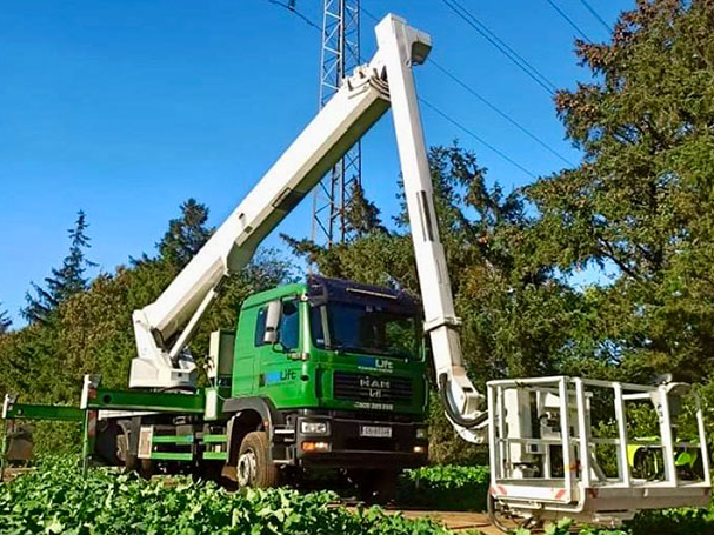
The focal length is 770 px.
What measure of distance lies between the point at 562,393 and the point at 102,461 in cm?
1106

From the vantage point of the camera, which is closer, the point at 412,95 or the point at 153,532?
the point at 153,532

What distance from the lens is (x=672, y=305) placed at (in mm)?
14676

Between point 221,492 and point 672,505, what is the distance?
4.20 metres

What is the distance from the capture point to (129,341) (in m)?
27.0

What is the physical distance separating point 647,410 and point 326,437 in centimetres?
729

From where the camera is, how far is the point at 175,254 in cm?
4885

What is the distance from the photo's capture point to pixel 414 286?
24.6m

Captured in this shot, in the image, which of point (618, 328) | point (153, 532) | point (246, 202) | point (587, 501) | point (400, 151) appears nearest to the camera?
point (153, 532)

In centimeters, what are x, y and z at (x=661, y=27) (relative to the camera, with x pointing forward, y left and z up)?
(1838, -724, 570)

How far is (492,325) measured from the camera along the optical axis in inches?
783

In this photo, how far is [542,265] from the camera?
1838cm

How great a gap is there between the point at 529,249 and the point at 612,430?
20.2ft

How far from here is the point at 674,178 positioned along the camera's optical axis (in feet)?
52.8

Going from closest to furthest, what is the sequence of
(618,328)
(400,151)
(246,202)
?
(400,151) → (246,202) → (618,328)

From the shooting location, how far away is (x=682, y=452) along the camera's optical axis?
8.31 metres

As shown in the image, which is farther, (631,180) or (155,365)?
(631,180)

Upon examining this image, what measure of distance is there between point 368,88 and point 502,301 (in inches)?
381

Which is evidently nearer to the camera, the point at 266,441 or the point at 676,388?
the point at 676,388

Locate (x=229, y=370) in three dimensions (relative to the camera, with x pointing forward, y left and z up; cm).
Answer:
(1332, 219, -179)

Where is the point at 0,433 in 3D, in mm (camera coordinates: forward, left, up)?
(34458, 15936, -7416)

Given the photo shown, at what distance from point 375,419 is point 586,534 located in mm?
4224

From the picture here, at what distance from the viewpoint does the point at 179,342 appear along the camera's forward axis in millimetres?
14063
